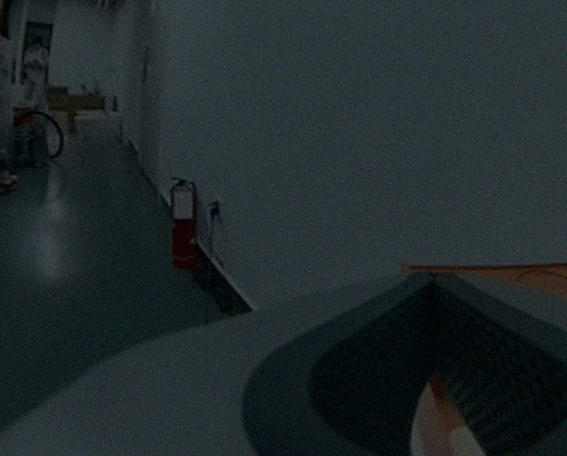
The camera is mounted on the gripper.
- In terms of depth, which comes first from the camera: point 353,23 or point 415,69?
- Point 415,69.
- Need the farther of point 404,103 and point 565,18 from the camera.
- Point 404,103.
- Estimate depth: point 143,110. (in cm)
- 303.2 cm.
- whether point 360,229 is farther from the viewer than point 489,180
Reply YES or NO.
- YES.
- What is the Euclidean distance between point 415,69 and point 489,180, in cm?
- 27.6 cm.
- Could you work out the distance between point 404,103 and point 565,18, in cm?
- 36.4 cm.
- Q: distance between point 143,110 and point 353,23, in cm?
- 278.5 cm.
